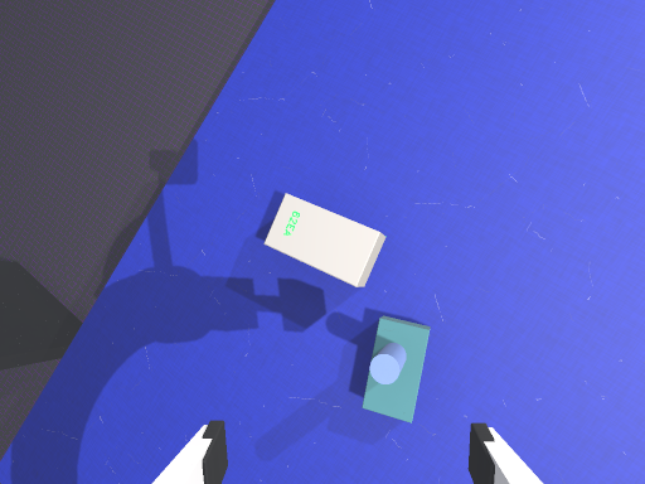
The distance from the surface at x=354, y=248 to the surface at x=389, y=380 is 9.8 cm.
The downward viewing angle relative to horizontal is 73°.
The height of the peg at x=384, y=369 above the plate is 4.9 cm.
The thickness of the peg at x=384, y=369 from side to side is 1.9 cm.
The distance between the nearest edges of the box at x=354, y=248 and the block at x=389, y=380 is 2.8 cm.
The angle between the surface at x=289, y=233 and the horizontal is 0°.
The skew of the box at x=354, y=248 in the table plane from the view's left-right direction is 24°.
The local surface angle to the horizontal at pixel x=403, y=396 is 0°.
